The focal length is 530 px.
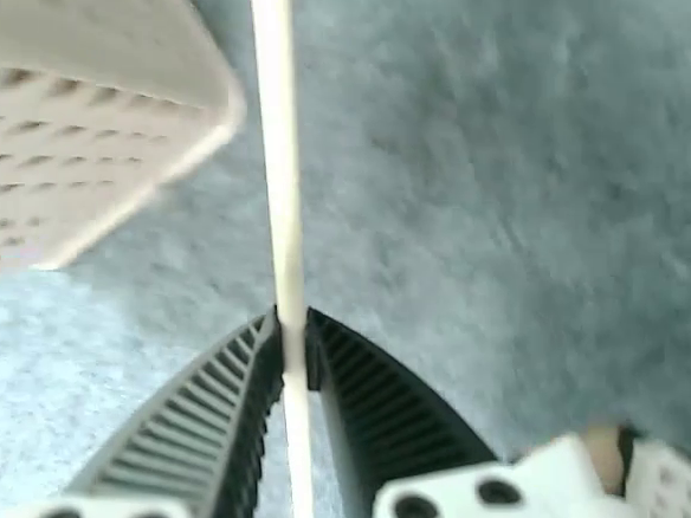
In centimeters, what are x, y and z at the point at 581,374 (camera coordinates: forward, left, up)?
(20.5, -9.0, -4.4)

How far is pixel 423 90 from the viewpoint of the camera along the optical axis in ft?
0.680

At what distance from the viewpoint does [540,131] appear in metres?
0.199

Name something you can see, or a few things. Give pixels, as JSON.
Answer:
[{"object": "basket", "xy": [71, 129]}, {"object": "wooden chopstick", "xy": [277, 151]}]

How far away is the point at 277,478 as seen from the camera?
0.791 ft

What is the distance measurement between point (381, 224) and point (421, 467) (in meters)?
0.142

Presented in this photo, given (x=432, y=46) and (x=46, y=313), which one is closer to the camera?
(x=432, y=46)

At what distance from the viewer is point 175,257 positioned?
0.243m

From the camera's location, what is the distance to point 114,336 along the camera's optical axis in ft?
0.840

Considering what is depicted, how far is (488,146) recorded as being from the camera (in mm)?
204

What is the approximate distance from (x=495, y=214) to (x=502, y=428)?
8.6cm

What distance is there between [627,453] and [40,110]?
0.220 m

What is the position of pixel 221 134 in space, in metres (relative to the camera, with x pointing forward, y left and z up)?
(0.219, 0.051, 0.051)

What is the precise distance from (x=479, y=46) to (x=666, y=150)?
7.6 cm

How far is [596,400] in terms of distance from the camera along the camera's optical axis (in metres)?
0.204

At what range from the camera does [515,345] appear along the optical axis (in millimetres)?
210

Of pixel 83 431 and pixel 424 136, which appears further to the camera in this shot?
pixel 83 431
